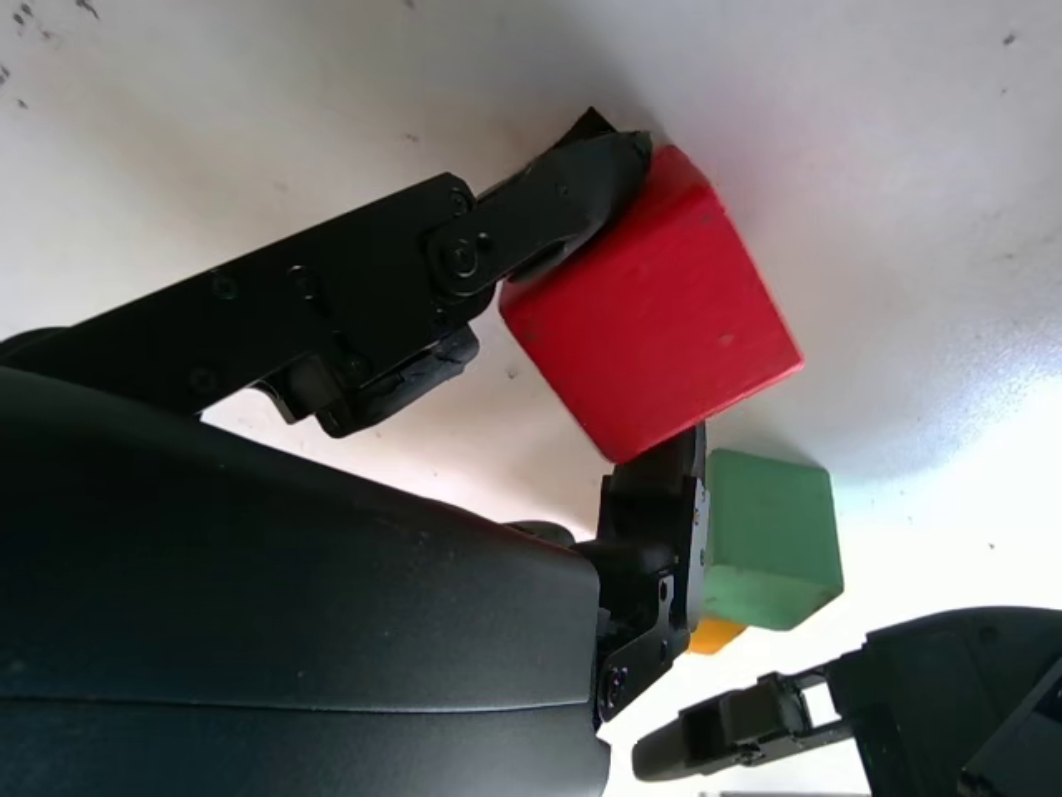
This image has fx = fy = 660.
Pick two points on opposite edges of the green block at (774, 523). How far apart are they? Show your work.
True size ≈ 6.1 cm
Opposite edges: (772, 628), (776, 462)
Size in pixels = √((776 − 772)² + (628 − 462)²) = 166 px
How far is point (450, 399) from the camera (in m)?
0.235
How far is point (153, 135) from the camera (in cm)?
17.3
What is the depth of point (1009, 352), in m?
0.194
